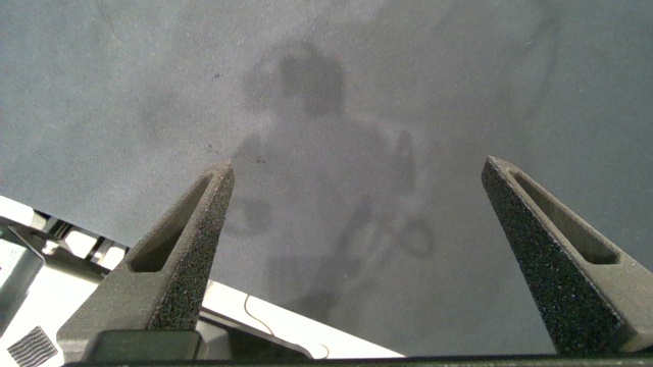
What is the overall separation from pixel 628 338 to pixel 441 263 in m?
0.20

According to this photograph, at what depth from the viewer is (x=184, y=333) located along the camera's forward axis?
62mm

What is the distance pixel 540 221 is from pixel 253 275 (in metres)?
0.21

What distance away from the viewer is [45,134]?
0.676 feet

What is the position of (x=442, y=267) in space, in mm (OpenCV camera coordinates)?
(88, 66, 262)

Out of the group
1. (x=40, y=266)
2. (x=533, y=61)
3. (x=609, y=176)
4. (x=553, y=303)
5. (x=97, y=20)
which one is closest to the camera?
(x=553, y=303)

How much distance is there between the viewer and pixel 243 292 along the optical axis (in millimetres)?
256

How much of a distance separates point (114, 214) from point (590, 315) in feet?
0.85

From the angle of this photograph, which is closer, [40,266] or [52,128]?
[52,128]

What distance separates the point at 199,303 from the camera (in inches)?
3.61

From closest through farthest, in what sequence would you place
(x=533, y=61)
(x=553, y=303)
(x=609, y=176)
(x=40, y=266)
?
(x=553, y=303)
(x=533, y=61)
(x=609, y=176)
(x=40, y=266)

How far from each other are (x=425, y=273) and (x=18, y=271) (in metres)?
0.34

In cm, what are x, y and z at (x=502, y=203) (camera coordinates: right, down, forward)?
(5.7, 0.6, 11.0)

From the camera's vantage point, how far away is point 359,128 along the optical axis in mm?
220

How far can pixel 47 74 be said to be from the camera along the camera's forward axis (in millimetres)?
195

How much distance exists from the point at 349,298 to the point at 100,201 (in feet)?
0.64

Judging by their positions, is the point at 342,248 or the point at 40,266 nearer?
the point at 342,248

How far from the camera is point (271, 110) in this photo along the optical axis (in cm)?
21.2

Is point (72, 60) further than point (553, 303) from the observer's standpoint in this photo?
Yes

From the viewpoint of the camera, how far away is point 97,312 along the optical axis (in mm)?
66

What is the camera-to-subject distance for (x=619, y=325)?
6.6cm

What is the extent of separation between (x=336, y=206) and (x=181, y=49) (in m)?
0.14

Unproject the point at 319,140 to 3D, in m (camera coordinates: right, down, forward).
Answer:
(-0.007, -0.029, 0.221)
